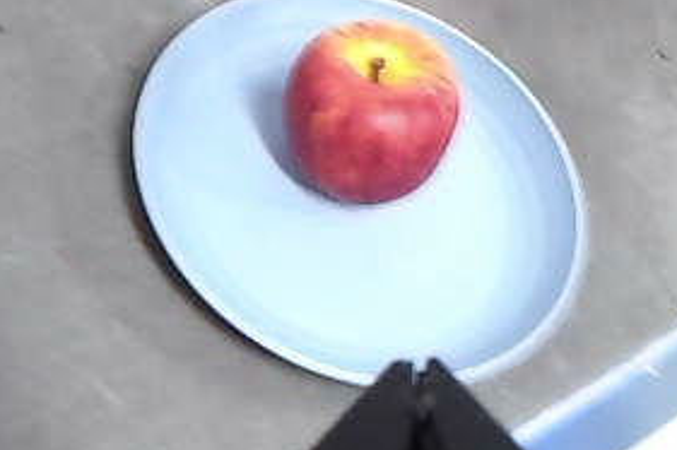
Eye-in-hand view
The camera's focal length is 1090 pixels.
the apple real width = 73 mm.
